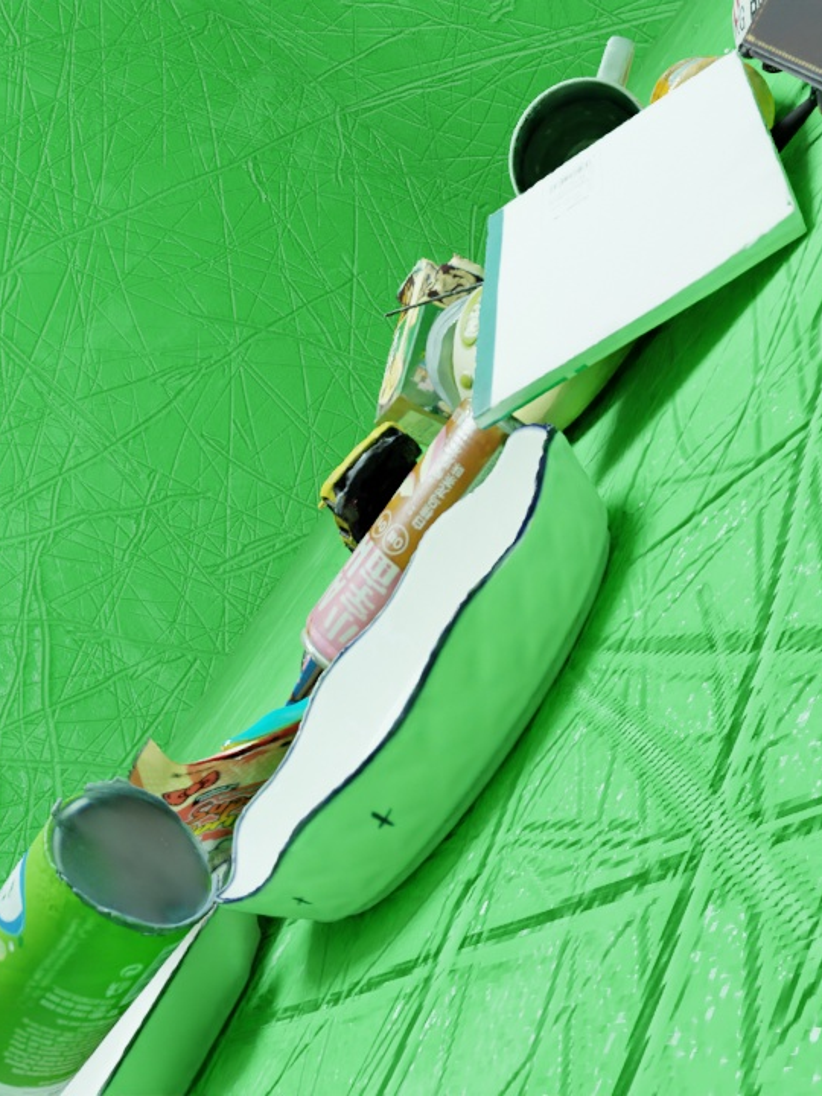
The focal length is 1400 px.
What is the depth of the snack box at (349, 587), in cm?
85.8
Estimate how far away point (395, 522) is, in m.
0.64
